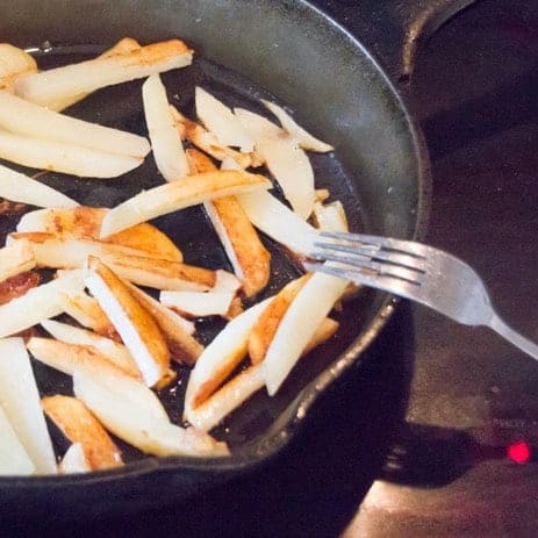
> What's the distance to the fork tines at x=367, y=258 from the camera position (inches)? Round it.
19 in.
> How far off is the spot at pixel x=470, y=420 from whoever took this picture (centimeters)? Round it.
Maybe 49 cm.
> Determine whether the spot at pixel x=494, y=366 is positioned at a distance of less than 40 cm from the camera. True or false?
false
